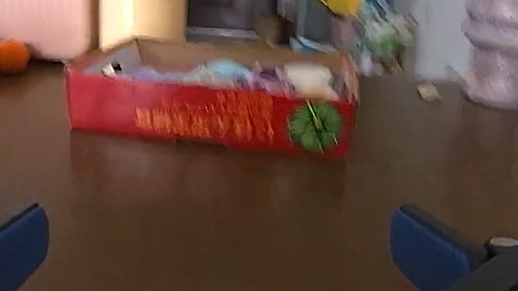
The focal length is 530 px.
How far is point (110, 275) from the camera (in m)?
0.35
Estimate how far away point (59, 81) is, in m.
0.80
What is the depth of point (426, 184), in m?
0.50
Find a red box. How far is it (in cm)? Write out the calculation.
Pixel: (257, 121)
Endpoints: (65, 78), (355, 107)
Size in pixels = √((355 − 65)² + (107 − 78)²) = 291 px
Real size ≈ 32.4 cm
Distance from the camera = focal length × real size / size in pixels = 530 × 32.4 / 291 = 59.0 cm
